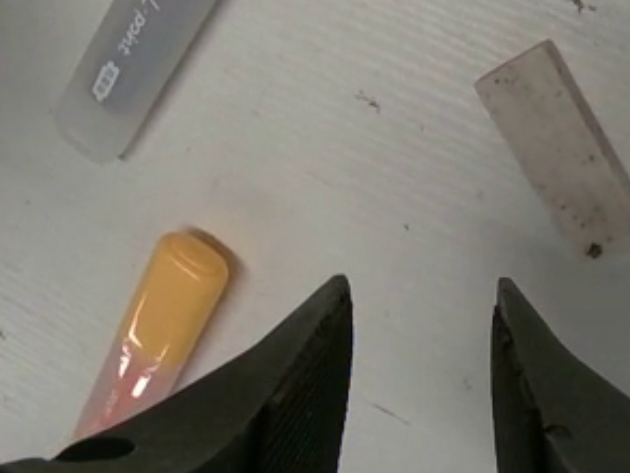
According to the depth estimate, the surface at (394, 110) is 227 millimeters from the camera.
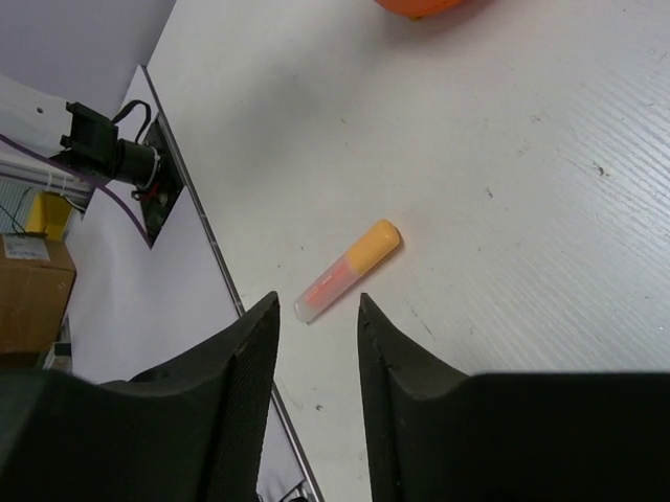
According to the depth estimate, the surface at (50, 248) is 925 millimeters from the camera.
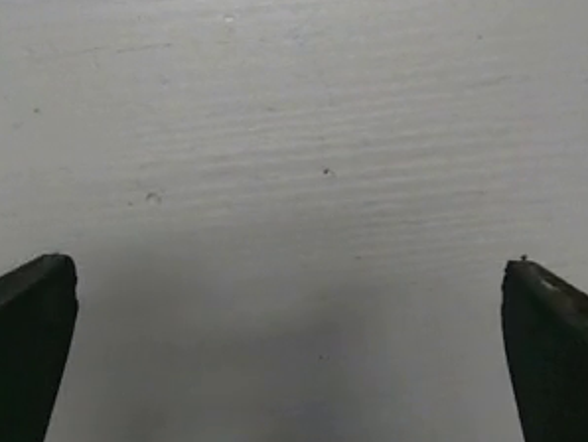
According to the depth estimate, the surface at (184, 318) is 247 millimeters from the camera.
